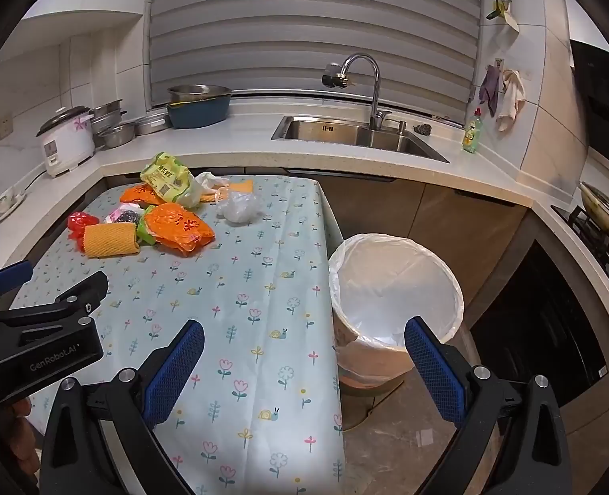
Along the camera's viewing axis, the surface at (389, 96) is 98.2 cm out.
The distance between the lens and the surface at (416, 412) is 77.7 cm.
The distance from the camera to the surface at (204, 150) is 58.8 cm.
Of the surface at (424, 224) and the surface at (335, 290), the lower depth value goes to the surface at (335, 290).
